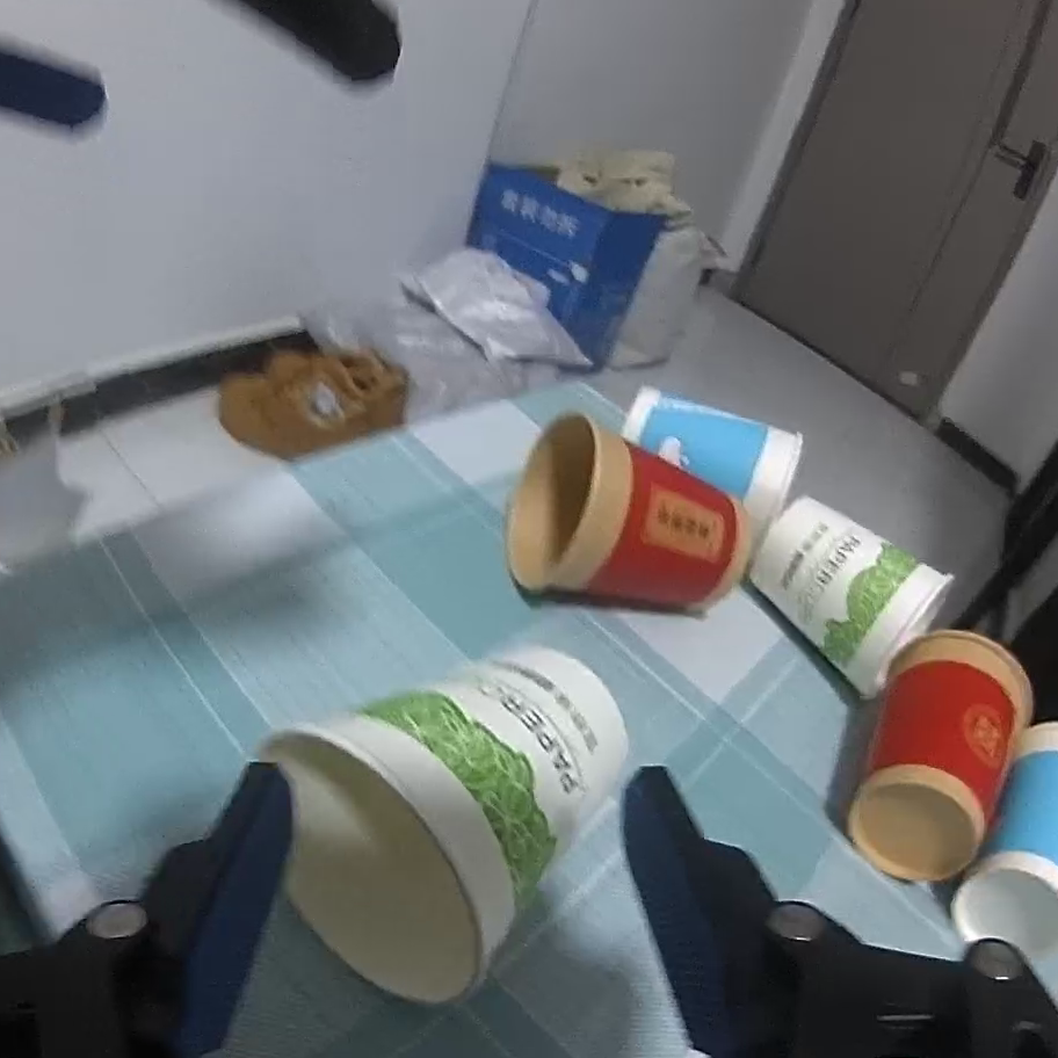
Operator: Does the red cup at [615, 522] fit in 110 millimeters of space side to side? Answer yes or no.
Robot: yes
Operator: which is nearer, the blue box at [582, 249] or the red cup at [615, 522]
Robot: The red cup is in front.
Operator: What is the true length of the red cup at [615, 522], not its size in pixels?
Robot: It comes to about 3.8 inches.
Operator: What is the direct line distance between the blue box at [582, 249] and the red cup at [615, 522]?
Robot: Approximately 42.1 inches.
